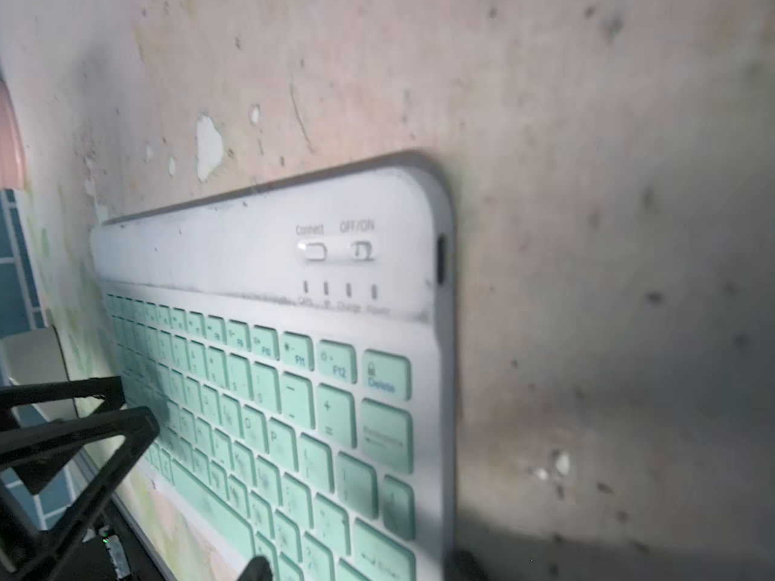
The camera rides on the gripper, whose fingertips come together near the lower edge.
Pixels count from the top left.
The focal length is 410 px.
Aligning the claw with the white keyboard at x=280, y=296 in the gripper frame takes 20 mm to the left and 47 mm up.
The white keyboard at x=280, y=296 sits 67 mm from the gripper's fingertips.
